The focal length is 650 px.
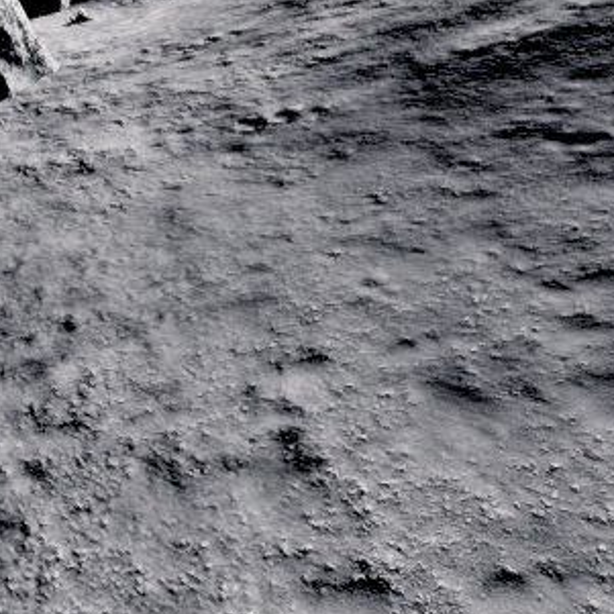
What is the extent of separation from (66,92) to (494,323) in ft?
79.0

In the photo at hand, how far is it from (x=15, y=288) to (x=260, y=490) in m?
9.60

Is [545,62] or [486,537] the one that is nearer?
[486,537]

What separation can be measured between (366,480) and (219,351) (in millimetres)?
3974

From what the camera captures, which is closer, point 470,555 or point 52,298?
point 470,555

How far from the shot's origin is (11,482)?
940 cm

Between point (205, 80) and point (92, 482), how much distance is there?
60.0ft

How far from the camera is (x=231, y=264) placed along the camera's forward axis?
1344 centimetres

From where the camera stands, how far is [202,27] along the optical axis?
102 ft

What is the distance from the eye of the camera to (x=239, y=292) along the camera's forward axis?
41.0 ft

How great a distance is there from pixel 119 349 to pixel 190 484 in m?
4.13

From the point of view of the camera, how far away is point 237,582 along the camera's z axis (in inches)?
283

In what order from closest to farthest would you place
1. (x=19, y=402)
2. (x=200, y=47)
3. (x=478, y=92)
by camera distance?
1. (x=19, y=402)
2. (x=478, y=92)
3. (x=200, y=47)

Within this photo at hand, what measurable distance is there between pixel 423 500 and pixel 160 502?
3.43m

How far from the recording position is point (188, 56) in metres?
27.5

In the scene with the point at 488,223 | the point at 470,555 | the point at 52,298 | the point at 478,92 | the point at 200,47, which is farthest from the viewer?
the point at 200,47

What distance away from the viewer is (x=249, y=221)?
1470 centimetres

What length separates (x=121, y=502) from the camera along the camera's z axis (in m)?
8.62

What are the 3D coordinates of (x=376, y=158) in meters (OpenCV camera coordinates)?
(1.33, -3.11, 15.47)

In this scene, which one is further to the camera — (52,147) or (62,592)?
(52,147)

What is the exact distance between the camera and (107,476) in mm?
9146

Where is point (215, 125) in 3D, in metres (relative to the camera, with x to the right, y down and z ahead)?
(-2.88, -5.24, 20.18)

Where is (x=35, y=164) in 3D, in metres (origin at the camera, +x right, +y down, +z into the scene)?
(-9.17, -4.78, 21.59)
